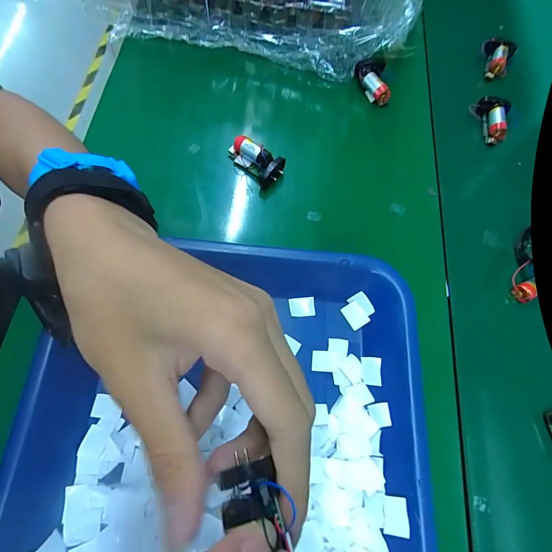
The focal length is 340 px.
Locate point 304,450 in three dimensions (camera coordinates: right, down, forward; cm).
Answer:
(1.0, 6.2, 11.9)

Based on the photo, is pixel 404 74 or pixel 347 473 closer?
pixel 347 473

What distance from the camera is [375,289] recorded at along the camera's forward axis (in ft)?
0.857

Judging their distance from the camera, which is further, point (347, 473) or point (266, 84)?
point (266, 84)

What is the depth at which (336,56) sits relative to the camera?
35.8 cm

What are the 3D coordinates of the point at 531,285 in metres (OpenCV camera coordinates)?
(0.220, 0.008, 0.289)

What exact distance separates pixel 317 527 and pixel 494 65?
49.6 centimetres

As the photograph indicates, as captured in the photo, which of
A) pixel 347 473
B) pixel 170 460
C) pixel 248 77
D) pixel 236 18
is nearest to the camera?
pixel 170 460

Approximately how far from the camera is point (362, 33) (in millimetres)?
330

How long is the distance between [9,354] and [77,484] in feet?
0.362

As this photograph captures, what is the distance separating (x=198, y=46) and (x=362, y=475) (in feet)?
1.412

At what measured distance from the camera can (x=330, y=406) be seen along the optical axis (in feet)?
0.810

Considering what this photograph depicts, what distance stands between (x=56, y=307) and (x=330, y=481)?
0.198 m

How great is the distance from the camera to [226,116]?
1.481ft

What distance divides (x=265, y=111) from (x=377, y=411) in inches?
15.08

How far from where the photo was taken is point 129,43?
1.214 feet

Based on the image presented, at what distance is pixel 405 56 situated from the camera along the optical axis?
38.4 cm

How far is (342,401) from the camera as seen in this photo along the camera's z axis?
0.805 ft

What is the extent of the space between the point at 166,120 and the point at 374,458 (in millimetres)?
478

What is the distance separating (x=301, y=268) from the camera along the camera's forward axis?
0.859ft

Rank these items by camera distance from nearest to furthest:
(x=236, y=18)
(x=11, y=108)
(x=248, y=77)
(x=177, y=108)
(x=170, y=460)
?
(x=170, y=460), (x=11, y=108), (x=236, y=18), (x=248, y=77), (x=177, y=108)

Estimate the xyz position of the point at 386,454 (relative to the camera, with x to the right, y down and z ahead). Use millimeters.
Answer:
(74, 119, 224)
